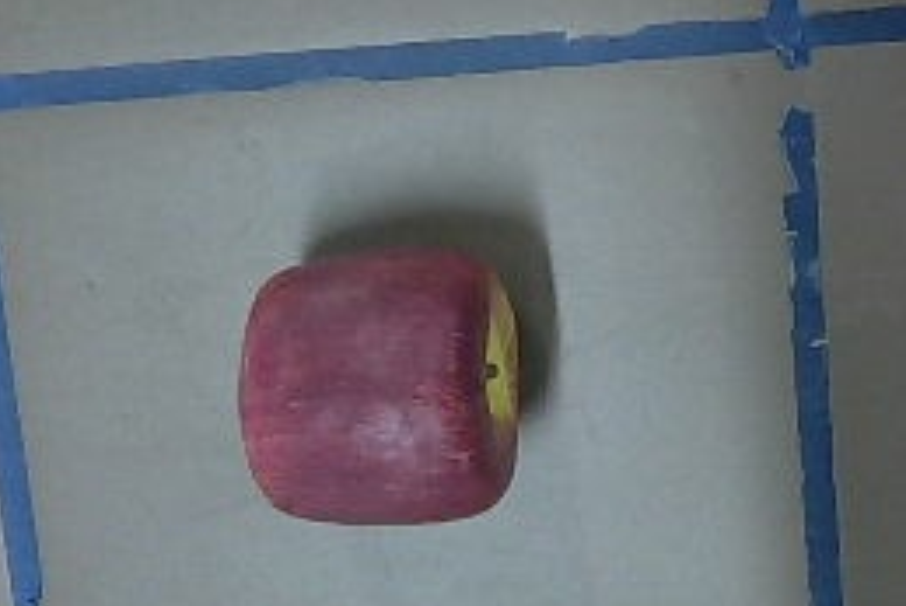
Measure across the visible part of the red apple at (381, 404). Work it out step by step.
True size: about 7.2 cm
Edges: (381, 250), (381, 523)
Size in the image = 523 - 250 = 273 px
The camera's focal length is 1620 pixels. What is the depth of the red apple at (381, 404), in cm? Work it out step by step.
Depth = focal length * true size / size in the image = 1620 * 7.2 / 273 = 42.7 cm
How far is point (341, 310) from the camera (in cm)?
41.9
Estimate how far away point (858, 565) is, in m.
0.49
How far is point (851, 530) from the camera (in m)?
0.48
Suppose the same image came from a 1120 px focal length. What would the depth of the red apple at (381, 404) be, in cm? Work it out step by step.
Depth = focal length * true size / size in the image = 1120 * 7.2 / 273 = 29.5 cm
